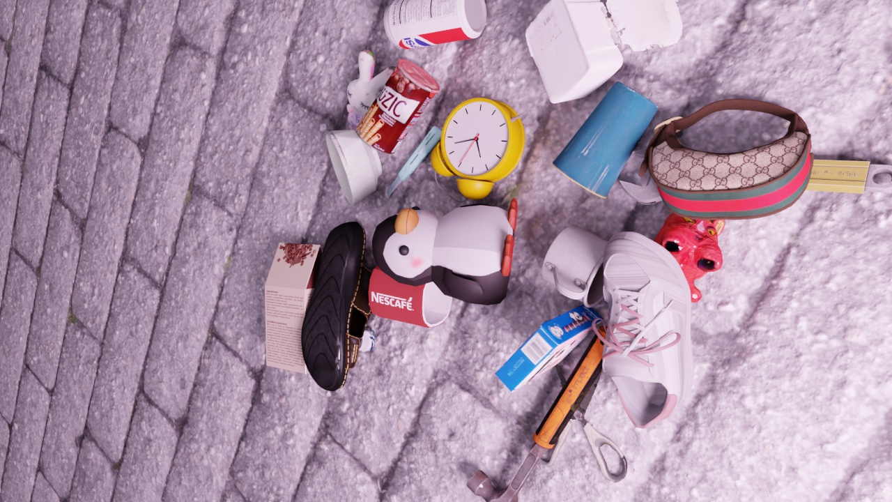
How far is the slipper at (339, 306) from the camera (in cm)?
101.1
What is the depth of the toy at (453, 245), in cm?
84.4
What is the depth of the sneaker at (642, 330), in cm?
70.5
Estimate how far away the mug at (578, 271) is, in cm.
77.3
